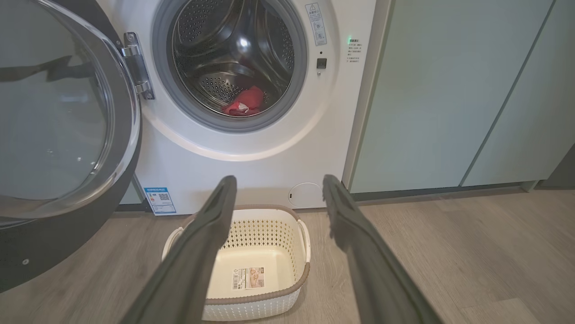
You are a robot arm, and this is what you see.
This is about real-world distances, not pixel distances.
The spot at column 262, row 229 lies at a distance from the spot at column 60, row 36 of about 55.6 cm.
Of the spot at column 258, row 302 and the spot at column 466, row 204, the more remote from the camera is the spot at column 466, row 204.
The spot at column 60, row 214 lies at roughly 26.4 cm from the camera.
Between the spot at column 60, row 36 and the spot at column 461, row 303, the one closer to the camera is the spot at column 60, row 36.
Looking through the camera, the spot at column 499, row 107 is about 61.5 cm away.
